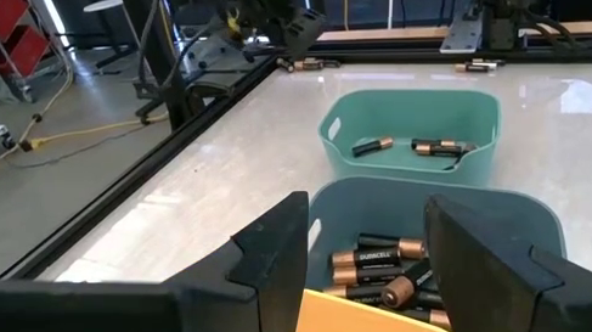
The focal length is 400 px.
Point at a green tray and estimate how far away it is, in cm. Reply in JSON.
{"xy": [407, 114], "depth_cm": 41.0}
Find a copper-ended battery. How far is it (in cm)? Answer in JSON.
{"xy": [348, 276], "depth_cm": 27.6}
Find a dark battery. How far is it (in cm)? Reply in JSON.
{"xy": [370, 241], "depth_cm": 30.0}
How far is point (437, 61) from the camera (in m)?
0.591
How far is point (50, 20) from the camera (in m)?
3.730
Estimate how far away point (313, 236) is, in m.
0.282
